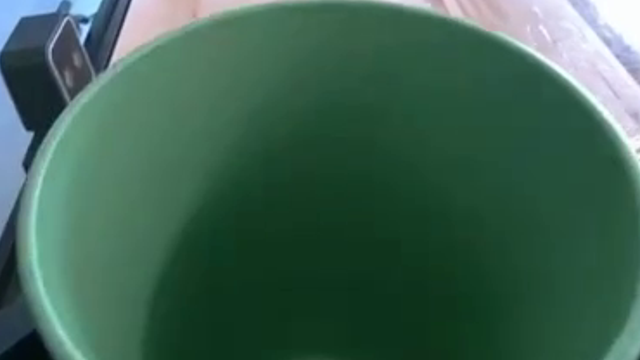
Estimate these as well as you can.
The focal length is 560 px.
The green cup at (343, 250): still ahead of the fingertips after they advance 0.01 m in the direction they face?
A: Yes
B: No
A
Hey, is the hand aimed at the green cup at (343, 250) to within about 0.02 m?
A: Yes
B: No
A
